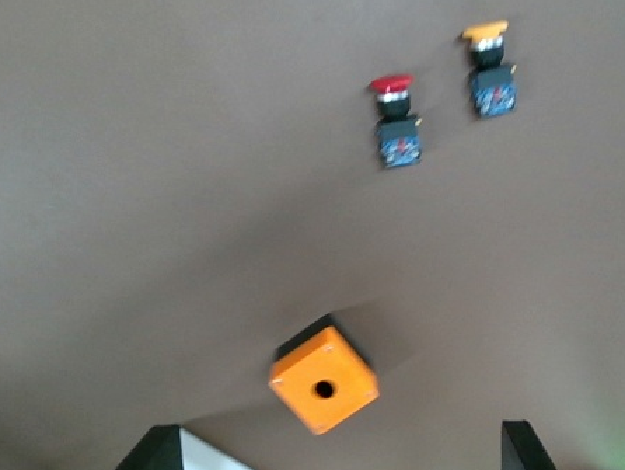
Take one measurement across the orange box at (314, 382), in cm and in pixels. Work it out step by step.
Physical size ≈ 8.4 cm
Opposite edges: (287, 404), (357, 350)
Size in the image = √((357 - 287)² + (404 - 350)²) = 88 px
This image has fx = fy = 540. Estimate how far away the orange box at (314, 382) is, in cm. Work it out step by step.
Distance = focal length × physical size / size in the image = 540 × 8.4 / 88 = 51.5 cm
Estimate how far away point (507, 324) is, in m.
0.586
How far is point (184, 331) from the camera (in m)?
0.554
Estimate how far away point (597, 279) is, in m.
0.578
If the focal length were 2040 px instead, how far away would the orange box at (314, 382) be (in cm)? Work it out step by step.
Distance = focal length × physical size / size in the image = 2040 × 8.4 / 88 = 194.7 cm
